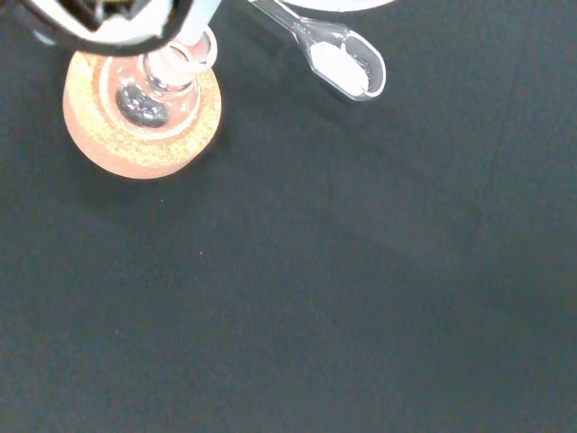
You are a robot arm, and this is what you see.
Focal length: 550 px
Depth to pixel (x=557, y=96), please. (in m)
0.474
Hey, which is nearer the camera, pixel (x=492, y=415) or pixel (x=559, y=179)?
pixel (x=492, y=415)
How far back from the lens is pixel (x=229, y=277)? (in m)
0.320
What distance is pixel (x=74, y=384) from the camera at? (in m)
0.276
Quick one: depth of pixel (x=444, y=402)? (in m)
0.373
